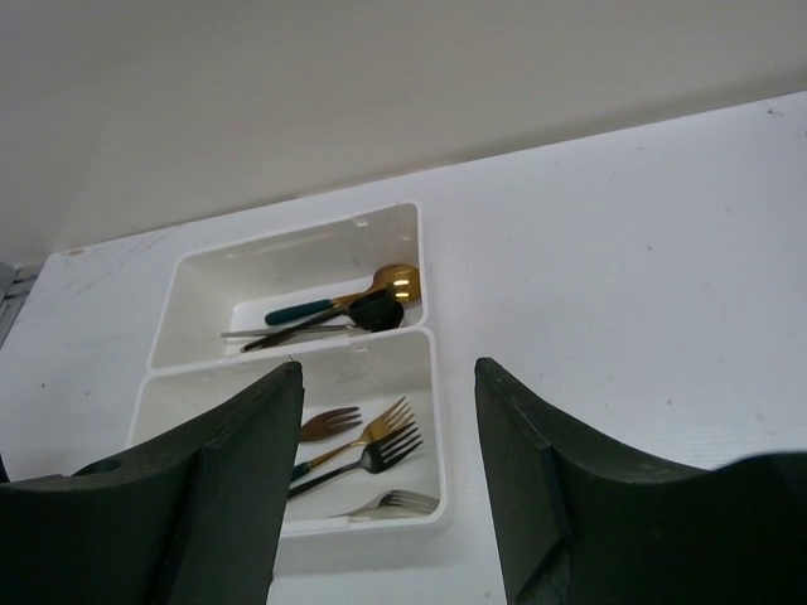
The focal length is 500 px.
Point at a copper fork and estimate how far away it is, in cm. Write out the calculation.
Location: (396, 416)
Edge pixels: (298, 478), (409, 408)
Apparent size = √((409 - 298)² + (478 - 408)²) = 131 px
True size ≈ 11.7 cm
Depth = focal length · true size / apparent size = 500 · 11.7 / 131 = 44.7 cm
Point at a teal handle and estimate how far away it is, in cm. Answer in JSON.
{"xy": [290, 314], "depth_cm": 53.6}
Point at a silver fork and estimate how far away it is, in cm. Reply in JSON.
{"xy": [396, 498], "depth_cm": 40.6}
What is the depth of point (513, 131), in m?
0.57
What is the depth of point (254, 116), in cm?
55.7
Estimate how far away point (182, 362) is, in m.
0.49
